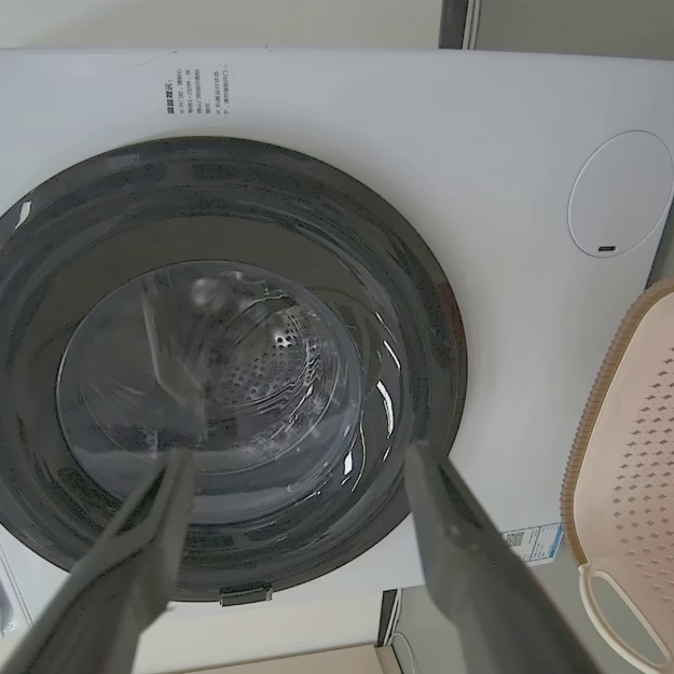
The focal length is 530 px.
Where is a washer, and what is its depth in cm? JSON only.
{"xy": [291, 229], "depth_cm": 47.3}
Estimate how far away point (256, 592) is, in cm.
67.3
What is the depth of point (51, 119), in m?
0.411
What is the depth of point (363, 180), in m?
0.474
